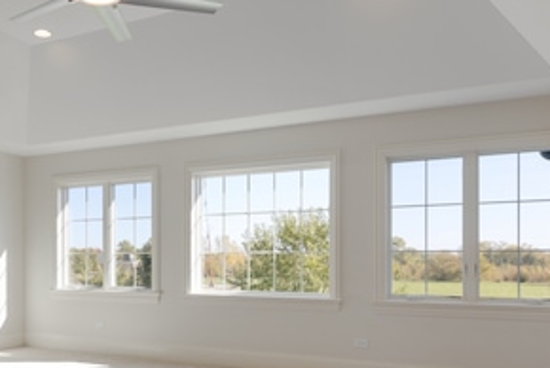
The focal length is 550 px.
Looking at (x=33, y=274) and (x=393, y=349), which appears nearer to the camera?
(x=393, y=349)

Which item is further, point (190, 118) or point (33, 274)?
point (33, 274)

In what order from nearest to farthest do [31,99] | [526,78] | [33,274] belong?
[526,78] < [31,99] < [33,274]

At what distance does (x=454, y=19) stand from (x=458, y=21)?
0.03 metres

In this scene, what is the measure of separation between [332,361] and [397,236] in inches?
55.6

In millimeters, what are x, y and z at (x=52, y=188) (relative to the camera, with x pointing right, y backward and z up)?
(-3015, -7163, -37)

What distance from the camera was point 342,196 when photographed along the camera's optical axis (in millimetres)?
5982

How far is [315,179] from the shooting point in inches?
246

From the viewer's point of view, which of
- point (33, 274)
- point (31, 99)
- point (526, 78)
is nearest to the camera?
point (526, 78)

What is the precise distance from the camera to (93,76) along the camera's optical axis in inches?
222

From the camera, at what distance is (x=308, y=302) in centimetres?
592

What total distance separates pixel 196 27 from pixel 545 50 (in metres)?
2.64

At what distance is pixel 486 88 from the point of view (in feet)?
17.1

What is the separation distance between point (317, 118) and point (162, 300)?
107 inches

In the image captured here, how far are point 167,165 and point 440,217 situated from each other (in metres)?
3.02

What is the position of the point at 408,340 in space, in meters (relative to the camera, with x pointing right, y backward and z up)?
(1.25, -5.58, -1.53)

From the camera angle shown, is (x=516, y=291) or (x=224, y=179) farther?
(x=224, y=179)

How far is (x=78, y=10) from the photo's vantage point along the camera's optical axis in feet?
15.3

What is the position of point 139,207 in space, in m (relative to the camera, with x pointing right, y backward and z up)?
(-1.74, -6.94, -0.29)

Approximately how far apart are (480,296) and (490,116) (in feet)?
5.34

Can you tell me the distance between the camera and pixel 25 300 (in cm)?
707

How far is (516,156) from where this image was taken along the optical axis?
18.7 ft

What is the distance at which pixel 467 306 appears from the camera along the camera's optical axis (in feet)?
17.9
